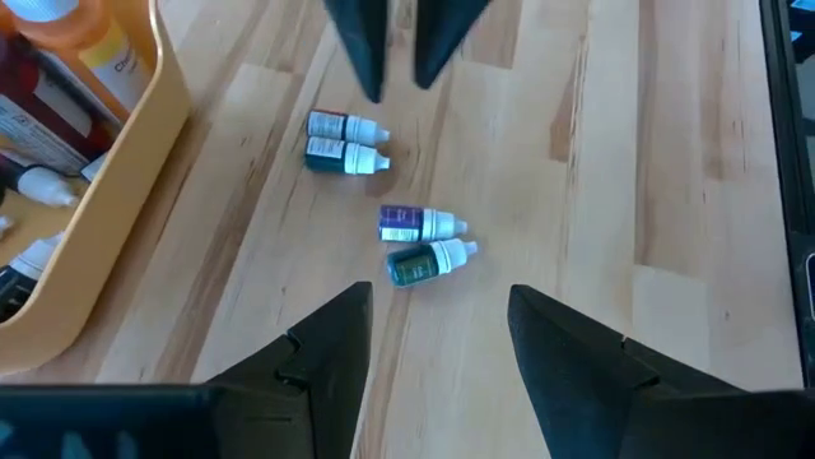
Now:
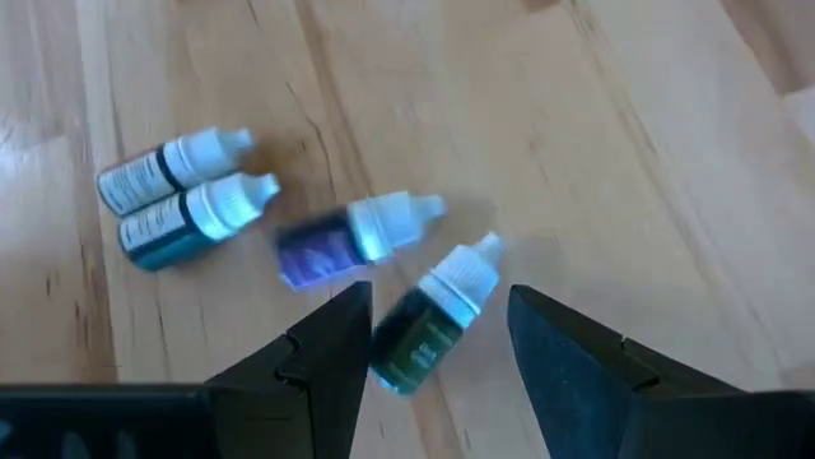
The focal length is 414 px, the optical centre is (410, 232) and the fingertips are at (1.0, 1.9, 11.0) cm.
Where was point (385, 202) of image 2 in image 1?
[441, 214]
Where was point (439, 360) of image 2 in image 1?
[422, 279]
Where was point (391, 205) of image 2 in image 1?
[443, 218]
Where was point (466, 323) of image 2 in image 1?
[442, 271]
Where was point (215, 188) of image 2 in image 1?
[362, 149]
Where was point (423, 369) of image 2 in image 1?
[413, 277]
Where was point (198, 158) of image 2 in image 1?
[361, 131]
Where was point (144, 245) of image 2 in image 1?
[315, 155]
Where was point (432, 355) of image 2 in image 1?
[420, 273]
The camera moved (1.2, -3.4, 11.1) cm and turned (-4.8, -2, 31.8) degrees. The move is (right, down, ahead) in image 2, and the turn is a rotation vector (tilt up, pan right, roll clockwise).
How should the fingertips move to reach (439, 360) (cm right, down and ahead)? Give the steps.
In image 1: (422, 279)
Lens distortion: small
With the camera's turn undone = (422, 279) rotated by (4.8, 2, -31.8) degrees = (449, 229)
Disparity in y = 229 - 360 = -131 px
Pixels from centre = 229 - 232 = -3 px
Depth = (focal length * move down - pixels from centre * move ahead) / disparity = (414 * (-3.4) - (-3) * 11.1) / (-131) = (-1407.6 - (-33.3)) / (-131) = -1374.3 / (-131) = 10.5 cm
Right of the camera = (x - centre x) * depth / focal length = (439 - 410) * 10.5 / 414 = 0.7 cm
Down from the camera = (y - centre y) * depth / focal length = (360 - 232) * 10.5 / 414 = 3.2 cm
From the fingertips = (right, down, depth) - fingertips = (0.7, 3.2, 10.5) - (1.0, 1.9, 11.0) = (-0.3, 1.3, -0.5) cm
If I closed now, would that point be between the fingertips? maybe
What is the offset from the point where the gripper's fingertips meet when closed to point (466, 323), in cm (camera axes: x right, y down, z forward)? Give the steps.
In image 1: (442, 271)
Lens distortion: small
With the camera's turn undone = (442, 271) rotated by (4.8, 2, -31.8) degrees = (462, 211)
Disparity in y = 211 - 323 = -112 px
Pixels from centre = 211 - 232 = -21 px
Depth = (focal length * move down - pixels from centre * move ahead) / disparity = (414 * (-3.4) - (-21) * 11.1) / (-112) = (-1407.6 - (-233.1)) / (-112) = -1174.5 / (-112) = 10.5 cm
Right of the camera = (x - centre x) * depth / focal length = (466 - 410) * 10.5 / 414 = 1.4 cm
Down from the camera = (y - centre y) * depth / focal length = (323 - 232) * 10.5 / 414 = 2.3 cm
From the fingertips = (right, down, depth) - fingertips = (1.4, 2.3, 10.5) - (1.0, 1.9, 11.0) = (0.4, 0.4, -0.5) cm
If I closed now, would that point be between the fingertips? yes
